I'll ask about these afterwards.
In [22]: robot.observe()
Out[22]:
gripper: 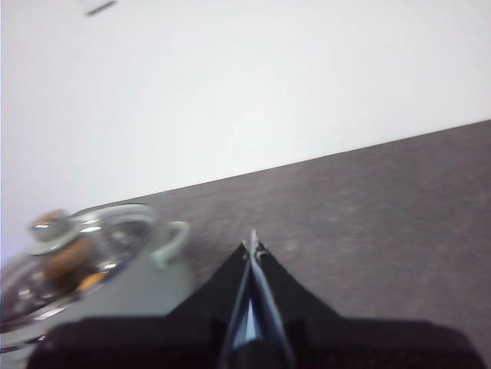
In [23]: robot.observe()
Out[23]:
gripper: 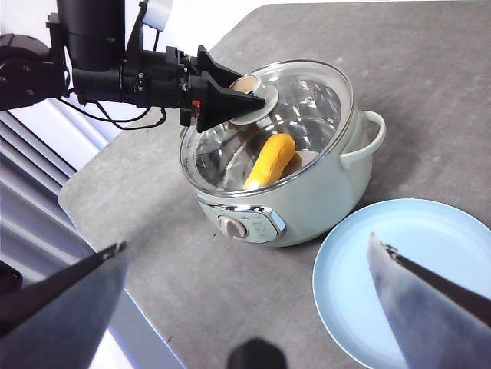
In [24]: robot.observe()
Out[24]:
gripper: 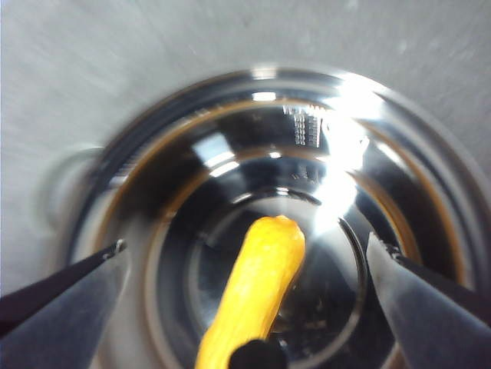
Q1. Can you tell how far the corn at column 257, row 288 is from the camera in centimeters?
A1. approximately 21.0 centimetres

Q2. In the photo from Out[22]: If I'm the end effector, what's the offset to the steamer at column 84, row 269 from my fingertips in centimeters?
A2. 23.0 centimetres left; 21.3 centimetres down; 29.1 centimetres forward

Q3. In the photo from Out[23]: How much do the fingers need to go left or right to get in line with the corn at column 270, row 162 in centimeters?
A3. 2.6 centimetres right

